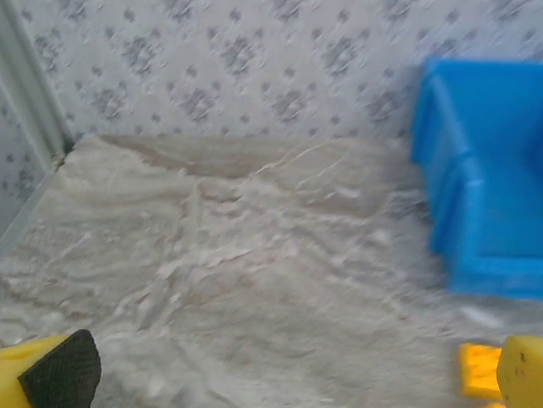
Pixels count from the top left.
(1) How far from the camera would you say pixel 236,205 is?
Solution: It's 44.1 centimetres away.
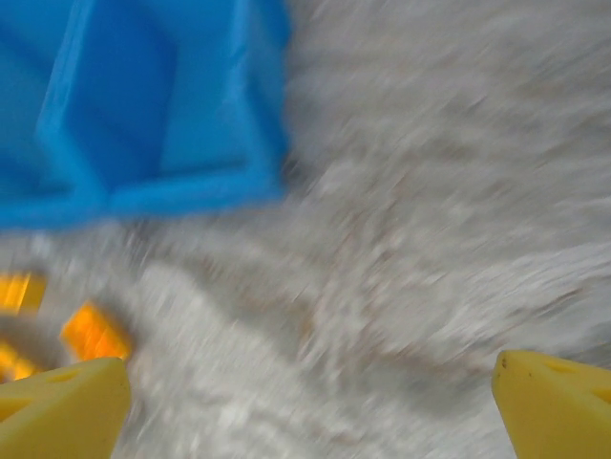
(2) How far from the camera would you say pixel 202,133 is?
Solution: It's 37.3 centimetres away.
